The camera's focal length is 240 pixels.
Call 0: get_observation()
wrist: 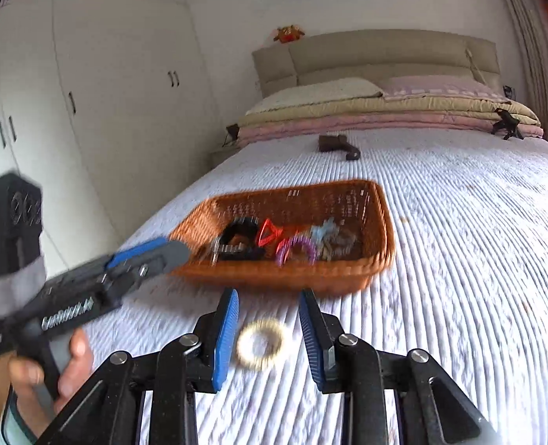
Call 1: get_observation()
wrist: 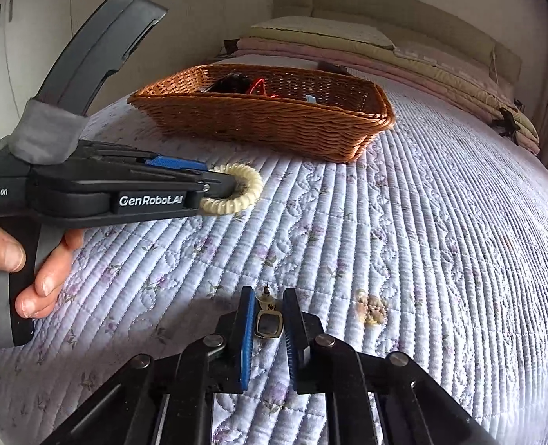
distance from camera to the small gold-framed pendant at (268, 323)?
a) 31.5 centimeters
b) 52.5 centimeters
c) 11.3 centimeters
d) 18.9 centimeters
c)

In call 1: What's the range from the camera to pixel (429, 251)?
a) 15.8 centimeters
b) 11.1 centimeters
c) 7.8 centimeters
a)

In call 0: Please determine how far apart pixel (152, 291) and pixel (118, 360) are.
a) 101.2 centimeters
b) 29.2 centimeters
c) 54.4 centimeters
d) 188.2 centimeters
b)

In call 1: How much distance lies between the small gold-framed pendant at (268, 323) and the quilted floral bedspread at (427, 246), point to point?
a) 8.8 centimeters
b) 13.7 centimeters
b)

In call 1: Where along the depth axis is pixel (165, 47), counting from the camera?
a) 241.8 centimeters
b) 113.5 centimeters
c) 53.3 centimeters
b)

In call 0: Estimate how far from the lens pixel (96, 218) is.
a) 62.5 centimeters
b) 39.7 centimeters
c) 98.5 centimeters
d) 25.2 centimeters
c)

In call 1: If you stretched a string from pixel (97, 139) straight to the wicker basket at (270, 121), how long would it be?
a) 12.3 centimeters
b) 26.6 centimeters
b)

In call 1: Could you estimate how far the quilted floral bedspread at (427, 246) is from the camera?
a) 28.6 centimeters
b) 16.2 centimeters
b)

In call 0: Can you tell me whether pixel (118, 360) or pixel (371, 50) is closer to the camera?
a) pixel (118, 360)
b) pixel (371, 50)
a)

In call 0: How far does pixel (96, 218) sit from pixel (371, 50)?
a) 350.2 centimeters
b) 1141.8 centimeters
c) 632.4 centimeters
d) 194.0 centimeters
d)

